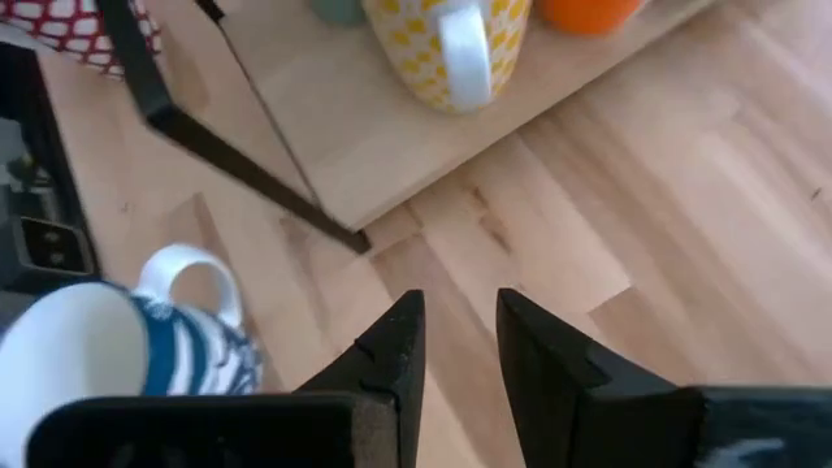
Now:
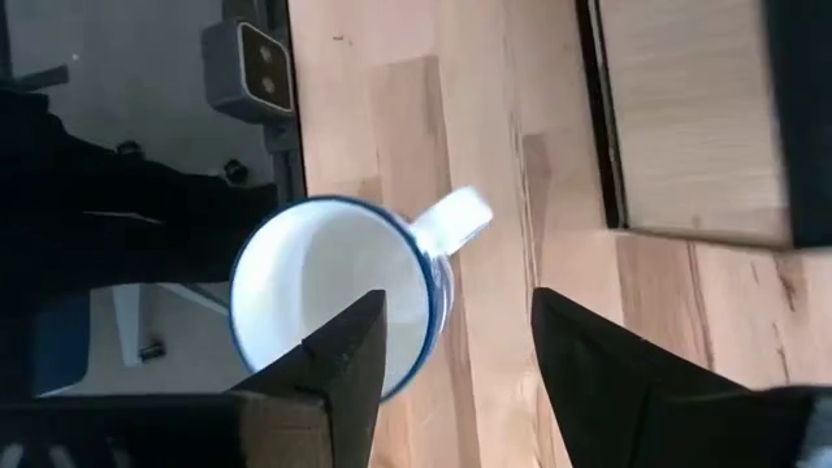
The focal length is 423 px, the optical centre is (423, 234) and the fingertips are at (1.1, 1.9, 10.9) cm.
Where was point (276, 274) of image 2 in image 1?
[49, 358]
